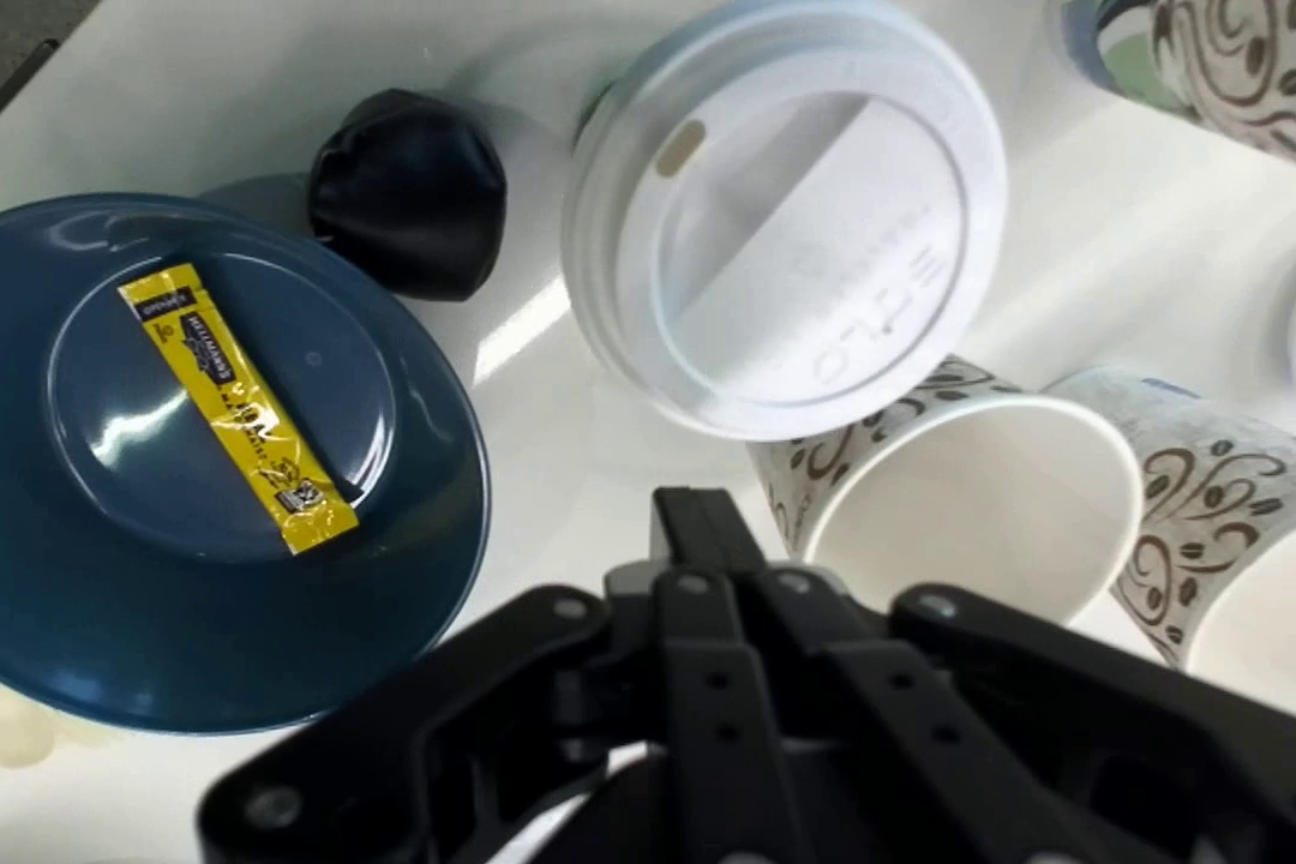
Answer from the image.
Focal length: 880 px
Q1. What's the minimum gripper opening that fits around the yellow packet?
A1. ~24 mm

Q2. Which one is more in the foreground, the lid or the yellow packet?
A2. the lid

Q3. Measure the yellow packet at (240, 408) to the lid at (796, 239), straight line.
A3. ~192 mm

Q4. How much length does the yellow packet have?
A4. ~106 mm

